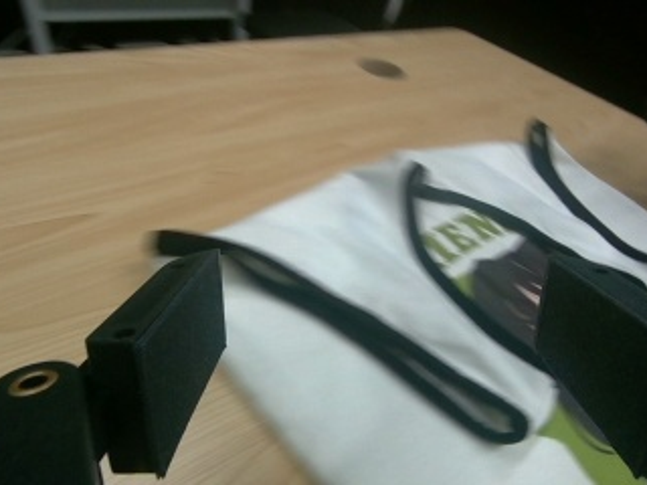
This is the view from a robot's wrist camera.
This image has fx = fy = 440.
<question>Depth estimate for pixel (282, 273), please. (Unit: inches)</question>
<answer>8.1</answer>
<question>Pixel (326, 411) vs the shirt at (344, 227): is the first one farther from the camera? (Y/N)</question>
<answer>N</answer>
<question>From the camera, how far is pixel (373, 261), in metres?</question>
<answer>0.230</answer>
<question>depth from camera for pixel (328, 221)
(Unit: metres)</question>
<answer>0.244</answer>
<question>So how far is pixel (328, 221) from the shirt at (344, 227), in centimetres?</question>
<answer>1.0</answer>
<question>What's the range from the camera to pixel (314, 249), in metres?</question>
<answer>0.225</answer>
